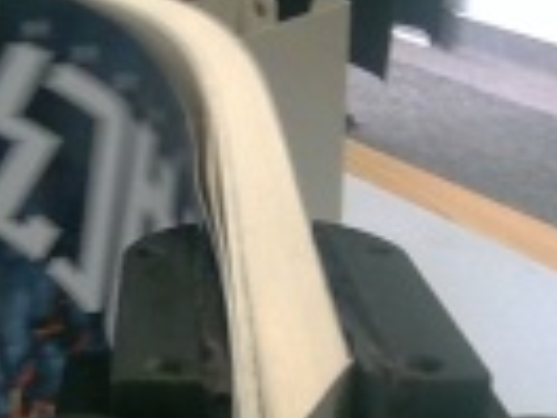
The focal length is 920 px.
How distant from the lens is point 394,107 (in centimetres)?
193.2

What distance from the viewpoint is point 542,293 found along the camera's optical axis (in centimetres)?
49.3

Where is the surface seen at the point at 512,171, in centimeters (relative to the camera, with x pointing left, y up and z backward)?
(-42.0, 6.7, -173.3)

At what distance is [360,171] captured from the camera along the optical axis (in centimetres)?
60.4

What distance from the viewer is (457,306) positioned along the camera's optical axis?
0.48 meters

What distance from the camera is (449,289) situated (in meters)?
0.50

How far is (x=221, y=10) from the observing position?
439 mm

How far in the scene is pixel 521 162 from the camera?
1758mm

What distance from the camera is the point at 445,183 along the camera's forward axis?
59.1 centimetres

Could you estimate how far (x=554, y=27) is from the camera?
1.95m

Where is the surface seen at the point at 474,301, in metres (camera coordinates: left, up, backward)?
(-0.100, -0.049, -0.489)
